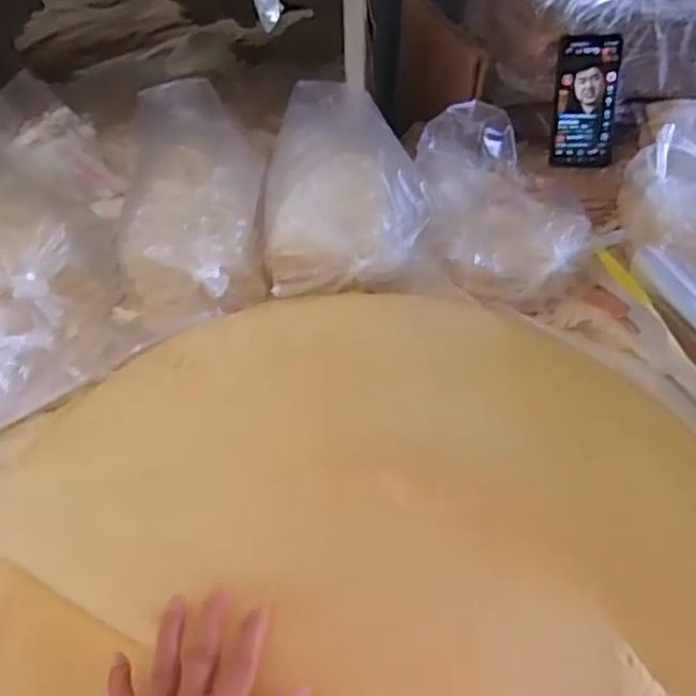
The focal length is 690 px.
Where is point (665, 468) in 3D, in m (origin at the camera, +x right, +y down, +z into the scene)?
(0.251, 0.095, 0.543)

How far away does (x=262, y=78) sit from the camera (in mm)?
1119

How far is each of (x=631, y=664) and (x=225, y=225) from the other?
1.694 feet

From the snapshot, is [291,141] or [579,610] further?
[291,141]

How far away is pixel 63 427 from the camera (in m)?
0.61

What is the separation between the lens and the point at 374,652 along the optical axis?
0.42m

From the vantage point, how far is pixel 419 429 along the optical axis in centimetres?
57.1

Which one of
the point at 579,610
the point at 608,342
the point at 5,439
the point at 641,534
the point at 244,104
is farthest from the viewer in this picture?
the point at 244,104

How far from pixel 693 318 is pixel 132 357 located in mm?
520

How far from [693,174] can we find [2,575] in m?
0.73

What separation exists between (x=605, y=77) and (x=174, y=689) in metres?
0.83

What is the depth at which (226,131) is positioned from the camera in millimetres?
840

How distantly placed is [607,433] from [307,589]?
0.28m

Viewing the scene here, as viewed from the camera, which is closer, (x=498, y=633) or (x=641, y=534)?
(x=498, y=633)

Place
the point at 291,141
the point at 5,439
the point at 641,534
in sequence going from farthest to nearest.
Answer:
the point at 291,141, the point at 5,439, the point at 641,534

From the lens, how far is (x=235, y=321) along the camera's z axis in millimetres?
689

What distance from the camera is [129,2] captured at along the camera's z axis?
2.01 metres

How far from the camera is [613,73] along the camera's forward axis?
0.87 meters

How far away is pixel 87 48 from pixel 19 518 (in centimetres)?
129.8

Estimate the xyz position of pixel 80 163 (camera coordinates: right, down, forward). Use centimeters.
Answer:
(-37.1, -25.6, 95.3)

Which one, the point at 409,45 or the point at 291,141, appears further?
the point at 409,45

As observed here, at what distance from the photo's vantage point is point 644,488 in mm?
528

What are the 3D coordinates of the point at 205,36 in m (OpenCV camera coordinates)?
(-0.251, -0.547, 1.206)
